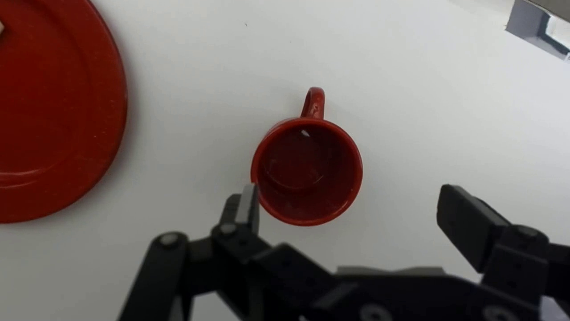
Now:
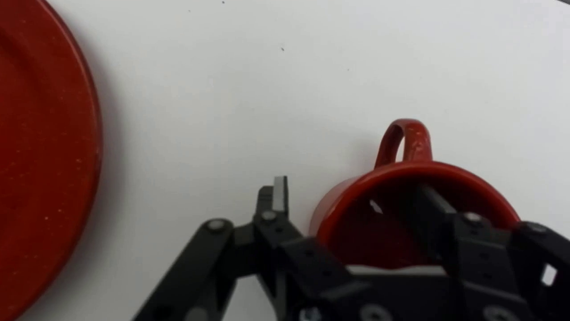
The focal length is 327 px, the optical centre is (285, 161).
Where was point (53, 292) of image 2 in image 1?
[102, 181]
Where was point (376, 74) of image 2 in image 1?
[309, 47]
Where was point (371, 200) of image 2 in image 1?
[300, 131]
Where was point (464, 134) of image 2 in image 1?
[363, 91]
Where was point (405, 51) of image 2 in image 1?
[330, 31]
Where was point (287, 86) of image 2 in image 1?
[249, 53]
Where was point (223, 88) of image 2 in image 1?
[205, 52]
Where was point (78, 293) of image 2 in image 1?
[117, 182]
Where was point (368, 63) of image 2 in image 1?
[305, 39]
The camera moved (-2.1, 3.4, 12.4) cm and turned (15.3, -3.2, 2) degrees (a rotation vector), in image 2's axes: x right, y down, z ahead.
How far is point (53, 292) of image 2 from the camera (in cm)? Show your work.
Match in image 1: (102, 181)
Lens distortion: small
With the camera's turn undone = (102, 181) rotated by (-15.3, 3.2, -2) degrees = (118, 277)
Shift in x = 118 - 53 = 65 px
Pixels from centre = 118 - 285 = -167 px
Depth = (focal length × move right - pixels from centre × move ahead) / shift = (327 × (-2.1) - (-167) × 12.4) / 65 = (-686.7 - (-2070.8)) / 65 = 1384.1 / 65 = 21.3 cm
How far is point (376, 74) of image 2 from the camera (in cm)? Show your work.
Match in image 1: (309, 47)
Lens distortion: small
With the camera's turn undone = (309, 47) rotated by (-15.3, 3.2, -2) degrees = (323, 137)
Shift in y = 137 - 74 = 63 px
Pixels from centre = 137 - 161 = -24 px
Depth = (focal length × move down - pixels from centre × move ahead) / shift = (327 × 3.4 - (-24) × 12.4) / 63 = (1111.8 - (-297.6)) / 63 = 1409.4 / 63 = 22.4 cm
